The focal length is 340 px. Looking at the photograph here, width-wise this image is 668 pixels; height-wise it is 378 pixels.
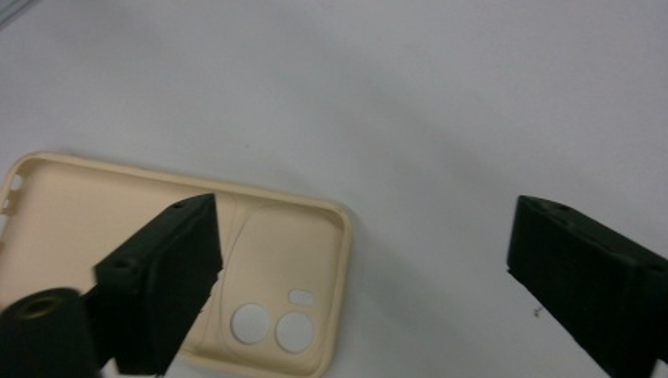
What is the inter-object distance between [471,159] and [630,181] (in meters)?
0.081

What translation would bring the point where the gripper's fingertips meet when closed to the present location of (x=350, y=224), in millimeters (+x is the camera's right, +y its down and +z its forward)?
(-1, 11, 51)

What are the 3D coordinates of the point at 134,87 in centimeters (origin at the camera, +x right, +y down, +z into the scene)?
(-10.8, -5.5, 18.6)

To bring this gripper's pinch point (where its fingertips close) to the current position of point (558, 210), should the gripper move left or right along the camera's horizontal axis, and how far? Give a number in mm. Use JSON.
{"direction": "right", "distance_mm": 46}

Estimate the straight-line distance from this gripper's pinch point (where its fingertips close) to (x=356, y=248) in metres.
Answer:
0.058

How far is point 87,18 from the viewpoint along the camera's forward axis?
7.71 inches

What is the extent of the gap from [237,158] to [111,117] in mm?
73

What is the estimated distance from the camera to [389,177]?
6.84 inches

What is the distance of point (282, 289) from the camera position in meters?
0.162

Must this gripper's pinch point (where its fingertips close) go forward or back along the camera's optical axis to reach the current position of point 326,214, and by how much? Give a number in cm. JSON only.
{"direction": "forward", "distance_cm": 5.6}

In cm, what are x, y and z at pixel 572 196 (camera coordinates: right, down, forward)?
(12.0, 0.4, 17.1)

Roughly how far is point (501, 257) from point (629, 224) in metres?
0.066

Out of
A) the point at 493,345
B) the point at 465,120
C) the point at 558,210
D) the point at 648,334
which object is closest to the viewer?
the point at 648,334

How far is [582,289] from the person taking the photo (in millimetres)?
69

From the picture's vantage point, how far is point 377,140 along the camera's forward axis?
178mm

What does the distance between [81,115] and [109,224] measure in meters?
0.063

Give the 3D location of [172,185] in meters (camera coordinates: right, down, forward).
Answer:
(-0.082, -0.002, 0.173)

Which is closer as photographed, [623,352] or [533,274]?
[623,352]

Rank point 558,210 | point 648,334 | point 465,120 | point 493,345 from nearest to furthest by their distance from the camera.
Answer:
1. point 648,334
2. point 558,210
3. point 493,345
4. point 465,120

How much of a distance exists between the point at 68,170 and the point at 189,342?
0.108 m

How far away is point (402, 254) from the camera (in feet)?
0.541

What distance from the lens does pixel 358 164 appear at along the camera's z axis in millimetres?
175

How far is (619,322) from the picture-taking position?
2.40 inches

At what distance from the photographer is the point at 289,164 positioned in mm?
175

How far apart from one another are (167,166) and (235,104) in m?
0.047

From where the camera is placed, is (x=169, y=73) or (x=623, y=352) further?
(x=169, y=73)
